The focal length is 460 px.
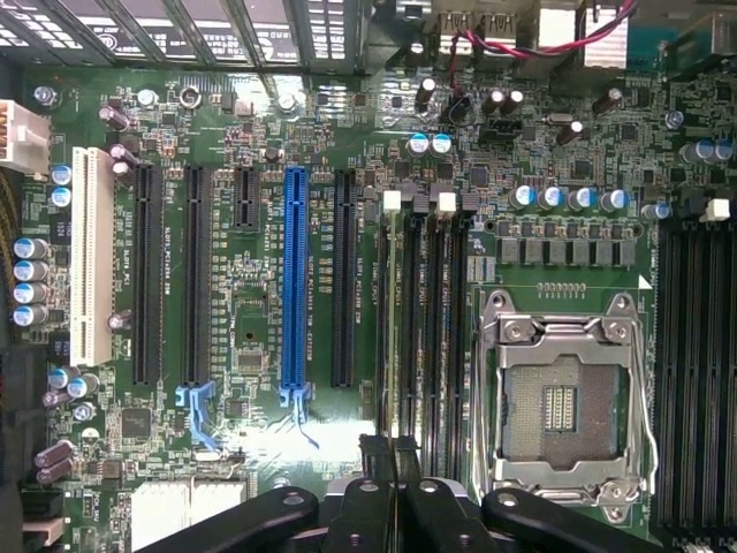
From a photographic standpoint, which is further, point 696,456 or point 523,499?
point 696,456

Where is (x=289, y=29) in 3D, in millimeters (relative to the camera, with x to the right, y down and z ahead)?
(-28, -90, 161)

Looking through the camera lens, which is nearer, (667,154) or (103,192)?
(103,192)

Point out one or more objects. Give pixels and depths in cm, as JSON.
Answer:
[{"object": "ram", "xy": [393, 322], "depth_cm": 19.4}]

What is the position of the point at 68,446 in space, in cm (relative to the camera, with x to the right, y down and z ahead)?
(-12.7, 7.0, 19.0)

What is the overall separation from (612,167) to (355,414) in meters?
0.158

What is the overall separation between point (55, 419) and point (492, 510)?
18.6 centimetres

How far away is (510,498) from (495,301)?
0.372 ft

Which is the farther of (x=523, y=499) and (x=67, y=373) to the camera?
(x=67, y=373)

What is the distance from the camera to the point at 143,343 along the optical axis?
0.188 m

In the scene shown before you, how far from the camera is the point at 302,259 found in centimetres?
19.0

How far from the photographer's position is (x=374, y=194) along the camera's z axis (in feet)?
0.640

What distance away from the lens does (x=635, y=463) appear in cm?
19.9

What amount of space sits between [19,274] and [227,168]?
94 mm

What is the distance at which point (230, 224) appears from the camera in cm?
19.3

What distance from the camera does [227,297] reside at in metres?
0.193

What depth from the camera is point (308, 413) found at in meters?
0.195

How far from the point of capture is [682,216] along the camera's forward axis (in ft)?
0.625
